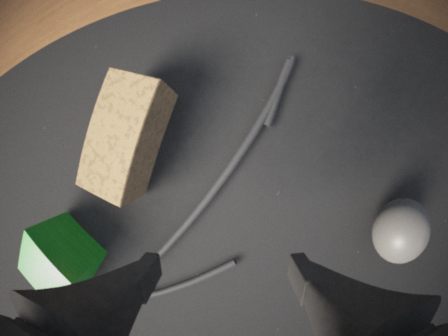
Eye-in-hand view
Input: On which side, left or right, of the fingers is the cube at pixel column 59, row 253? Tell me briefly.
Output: My answer: left.
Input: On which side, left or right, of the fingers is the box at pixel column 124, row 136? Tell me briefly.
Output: My answer: left.
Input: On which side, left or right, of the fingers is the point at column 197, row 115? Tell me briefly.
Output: My answer: left.
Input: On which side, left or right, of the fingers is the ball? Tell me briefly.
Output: My answer: right.
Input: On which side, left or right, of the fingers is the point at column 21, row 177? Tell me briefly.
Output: My answer: left.
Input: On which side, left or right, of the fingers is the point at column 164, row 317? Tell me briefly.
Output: My answer: left.
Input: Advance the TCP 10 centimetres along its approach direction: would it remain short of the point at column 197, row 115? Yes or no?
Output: No.
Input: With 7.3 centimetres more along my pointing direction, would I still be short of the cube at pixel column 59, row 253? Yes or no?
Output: No.
